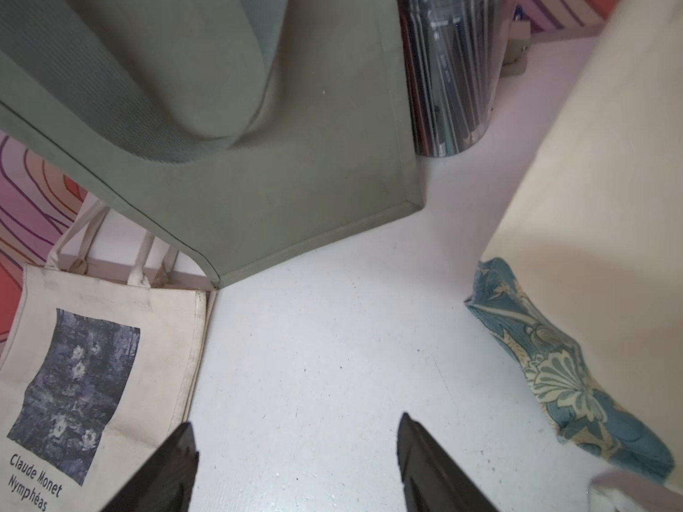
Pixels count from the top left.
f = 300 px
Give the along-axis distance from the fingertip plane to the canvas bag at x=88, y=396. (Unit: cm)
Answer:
21.0
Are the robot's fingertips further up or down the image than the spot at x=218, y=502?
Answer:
up
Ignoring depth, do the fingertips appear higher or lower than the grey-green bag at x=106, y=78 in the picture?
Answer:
lower
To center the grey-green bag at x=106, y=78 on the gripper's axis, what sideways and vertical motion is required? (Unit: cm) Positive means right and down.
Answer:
(-10.3, -9.9)
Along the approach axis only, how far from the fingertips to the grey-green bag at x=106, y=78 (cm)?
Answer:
11.9
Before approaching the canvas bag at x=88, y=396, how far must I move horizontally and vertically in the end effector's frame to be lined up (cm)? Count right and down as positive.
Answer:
(-27.2, 22.2)
